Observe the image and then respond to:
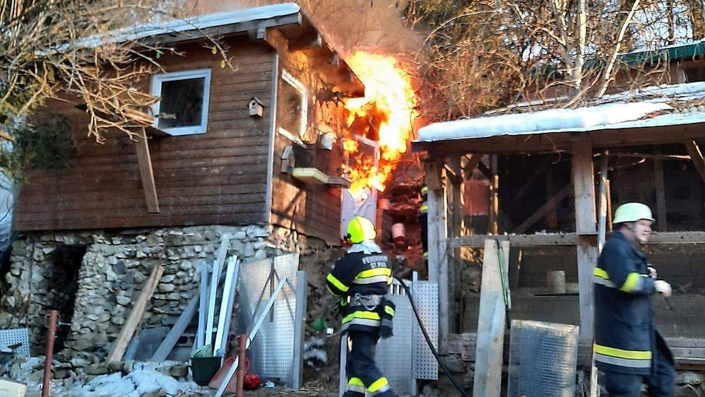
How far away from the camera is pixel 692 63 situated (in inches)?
473

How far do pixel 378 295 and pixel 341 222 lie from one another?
7.83m

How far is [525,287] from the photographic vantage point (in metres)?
10.5

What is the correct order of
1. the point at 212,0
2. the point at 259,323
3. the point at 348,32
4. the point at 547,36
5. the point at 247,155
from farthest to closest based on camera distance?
the point at 348,32
the point at 212,0
the point at 547,36
the point at 247,155
the point at 259,323

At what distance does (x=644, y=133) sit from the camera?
23.7 ft

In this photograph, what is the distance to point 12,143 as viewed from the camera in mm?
11148

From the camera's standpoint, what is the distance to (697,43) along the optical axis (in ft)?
38.2

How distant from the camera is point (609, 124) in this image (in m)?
6.79

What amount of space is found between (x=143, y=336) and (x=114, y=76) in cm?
472

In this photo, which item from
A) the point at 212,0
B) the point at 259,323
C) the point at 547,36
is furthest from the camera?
the point at 212,0

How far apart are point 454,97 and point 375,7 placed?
1234 centimetres

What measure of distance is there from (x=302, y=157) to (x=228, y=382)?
5.20 meters

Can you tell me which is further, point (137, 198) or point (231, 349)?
point (137, 198)

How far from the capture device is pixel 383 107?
52.0 ft

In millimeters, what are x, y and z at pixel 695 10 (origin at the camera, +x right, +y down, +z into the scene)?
(6831, -3735, 12703)

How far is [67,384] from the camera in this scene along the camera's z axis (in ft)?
28.0

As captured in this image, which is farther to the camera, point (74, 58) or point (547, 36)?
point (547, 36)

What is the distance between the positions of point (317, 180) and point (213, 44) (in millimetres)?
2944

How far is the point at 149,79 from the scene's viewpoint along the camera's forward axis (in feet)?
37.5

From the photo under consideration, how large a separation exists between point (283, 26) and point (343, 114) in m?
3.77

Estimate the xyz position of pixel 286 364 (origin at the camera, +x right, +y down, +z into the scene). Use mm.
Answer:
(-864, 2185, 8406)

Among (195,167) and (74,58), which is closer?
(74,58)

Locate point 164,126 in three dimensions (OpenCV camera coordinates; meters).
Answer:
(-3.38, -1.30, 11.45)
